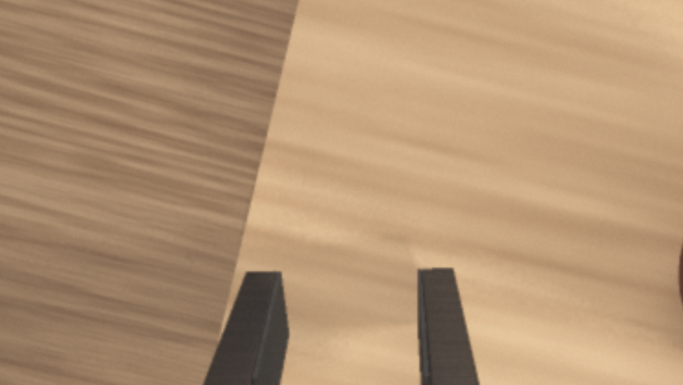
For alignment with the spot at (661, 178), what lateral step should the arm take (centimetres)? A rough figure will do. right: 7
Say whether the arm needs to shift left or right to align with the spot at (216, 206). left
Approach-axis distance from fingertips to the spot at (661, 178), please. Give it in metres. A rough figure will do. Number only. 0.02
